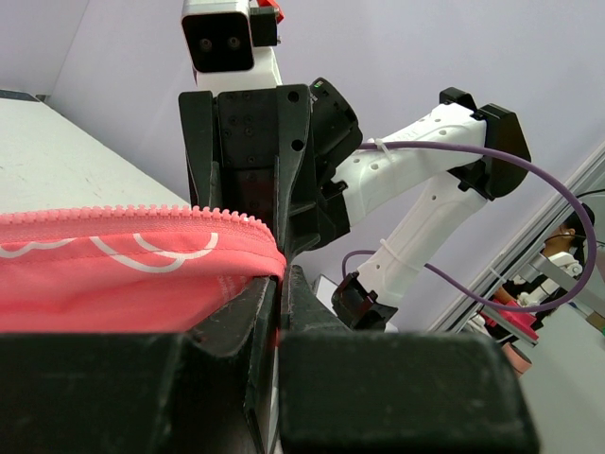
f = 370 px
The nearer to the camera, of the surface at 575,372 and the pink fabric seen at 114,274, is the pink fabric seen at 114,274.
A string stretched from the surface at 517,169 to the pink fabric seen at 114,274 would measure forty-seven centimetres.
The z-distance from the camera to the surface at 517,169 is forty-four centimetres.
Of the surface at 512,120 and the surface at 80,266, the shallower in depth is the surface at 80,266.
